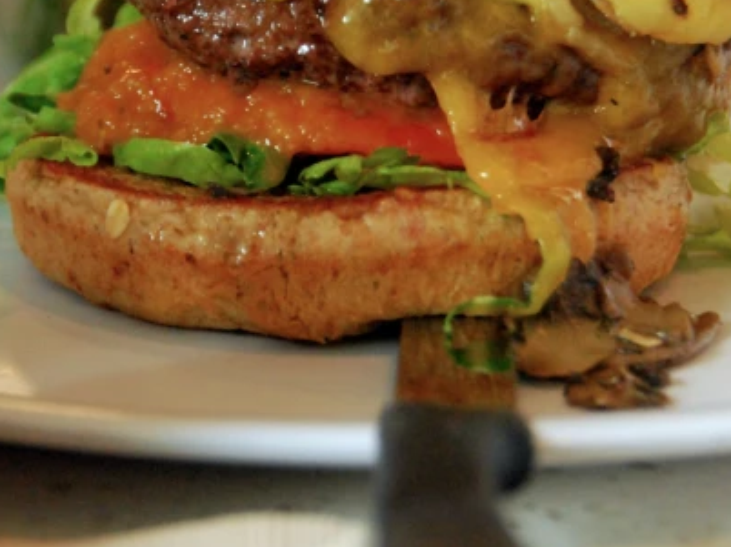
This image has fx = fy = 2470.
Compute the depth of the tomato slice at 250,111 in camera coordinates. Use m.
0.396
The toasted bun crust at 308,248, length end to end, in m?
0.102
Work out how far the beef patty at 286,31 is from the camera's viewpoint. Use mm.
390
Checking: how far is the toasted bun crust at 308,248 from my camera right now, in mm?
382
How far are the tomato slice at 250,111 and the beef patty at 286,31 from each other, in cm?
1.5
